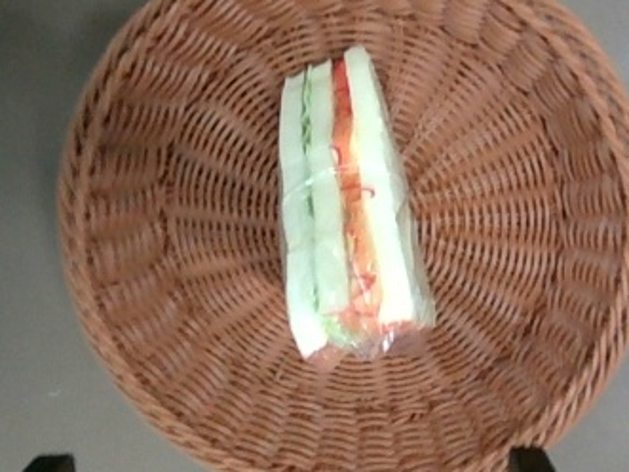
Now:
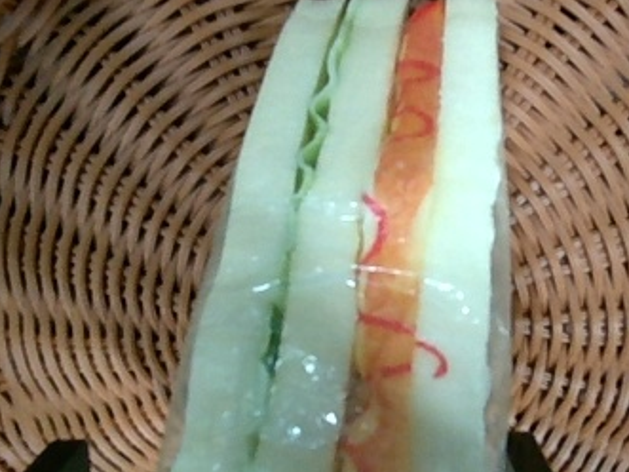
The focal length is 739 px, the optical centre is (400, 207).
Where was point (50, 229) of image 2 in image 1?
[205, 224]
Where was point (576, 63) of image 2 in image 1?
[420, 63]
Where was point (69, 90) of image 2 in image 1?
[196, 155]
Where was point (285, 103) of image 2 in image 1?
[291, 123]
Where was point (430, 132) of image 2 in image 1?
[350, 114]
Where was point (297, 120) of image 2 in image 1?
[297, 128]
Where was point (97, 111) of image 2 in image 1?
[211, 160]
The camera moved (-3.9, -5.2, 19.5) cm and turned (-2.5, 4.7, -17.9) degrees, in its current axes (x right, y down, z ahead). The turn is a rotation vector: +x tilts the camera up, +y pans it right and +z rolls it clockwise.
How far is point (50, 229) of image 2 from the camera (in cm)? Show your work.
Match in image 1: (205, 224)
Lens distortion: small
With the camera's turn undone = (205, 224) rotated by (2.5, -4.7, 17.9) degrees = (149, 120)
Parallax in y = 120 - 229 = -109 px
Pixels from centre = 120 - 207 = -87 px
Depth = (focal length × move down - pixels from centre × move ahead) / parallax = (739 × (-5.2) - (-87) × 19.5) / (-109) = (-3842.8 - (-1696.5)) / (-109) = -2146.3 / (-109) = 19.7 cm
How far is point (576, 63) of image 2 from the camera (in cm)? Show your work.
Match in image 1: (420, 63)
Lens distortion: small
With the camera's turn undone = (420, 63) rotated by (2.5, -4.7, 17.9) degrees = (409, 34)
Parallax in x = 409 - 576 = -167 px
Pixels from centre = 409 - 400 = 9 px
Depth = (focal length × move right - pixels from centre × move ahead) / parallax = (739 × (-3.9) - 9 × 19.5) / (-167) = (-2882.1 - 175.5) / (-167) = -3057.6 / (-167) = 18.3 cm
